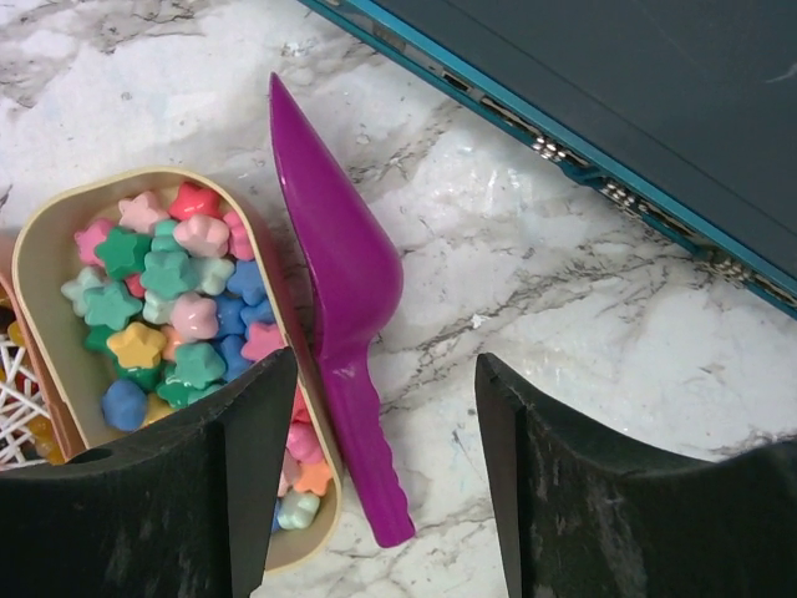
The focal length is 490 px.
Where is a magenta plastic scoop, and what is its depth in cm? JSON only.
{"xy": [350, 254], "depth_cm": 19.5}
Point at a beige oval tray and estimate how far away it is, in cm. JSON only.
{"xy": [45, 254], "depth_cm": 21.2}
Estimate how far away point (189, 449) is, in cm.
8.0
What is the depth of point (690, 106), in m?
0.206
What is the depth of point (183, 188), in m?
0.222
